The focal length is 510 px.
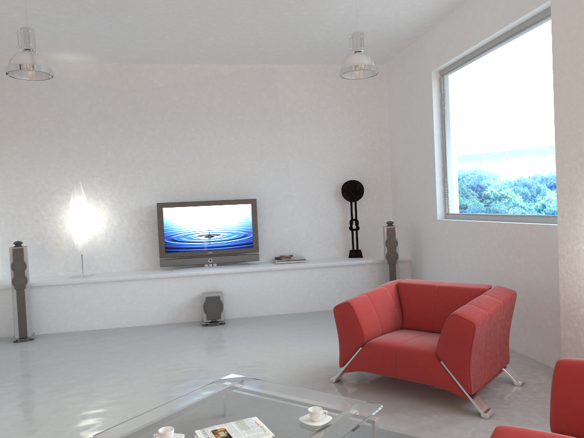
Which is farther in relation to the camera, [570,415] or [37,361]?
[37,361]

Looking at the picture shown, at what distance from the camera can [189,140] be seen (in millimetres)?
7131

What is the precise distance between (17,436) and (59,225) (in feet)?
13.0

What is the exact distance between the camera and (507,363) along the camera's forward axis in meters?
3.94

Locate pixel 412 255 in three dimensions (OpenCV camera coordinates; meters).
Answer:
(1.66, 0.51, 7.01)

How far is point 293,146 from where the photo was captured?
7389 mm

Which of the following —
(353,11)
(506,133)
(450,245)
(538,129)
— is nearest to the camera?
(538,129)

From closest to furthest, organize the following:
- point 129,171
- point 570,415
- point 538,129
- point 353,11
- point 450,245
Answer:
point 570,415, point 538,129, point 353,11, point 450,245, point 129,171

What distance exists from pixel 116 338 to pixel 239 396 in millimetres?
3270

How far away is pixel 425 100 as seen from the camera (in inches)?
250

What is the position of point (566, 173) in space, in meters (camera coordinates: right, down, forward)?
(1.99, -0.33, 3.67)

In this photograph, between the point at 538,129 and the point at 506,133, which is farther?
the point at 506,133

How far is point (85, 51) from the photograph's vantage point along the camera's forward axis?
6.32 meters

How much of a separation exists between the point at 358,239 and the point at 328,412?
488 centimetres

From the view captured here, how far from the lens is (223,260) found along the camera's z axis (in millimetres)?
7003

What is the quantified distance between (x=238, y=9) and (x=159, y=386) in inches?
147

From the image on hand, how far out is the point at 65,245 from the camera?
688 cm

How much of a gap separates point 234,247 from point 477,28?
4.02 meters

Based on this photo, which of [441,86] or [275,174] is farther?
[275,174]

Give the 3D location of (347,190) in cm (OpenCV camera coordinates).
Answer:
(81, -41, 734)

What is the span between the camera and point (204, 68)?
23.5ft

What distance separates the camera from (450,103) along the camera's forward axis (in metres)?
5.98

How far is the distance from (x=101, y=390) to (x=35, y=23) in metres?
3.85
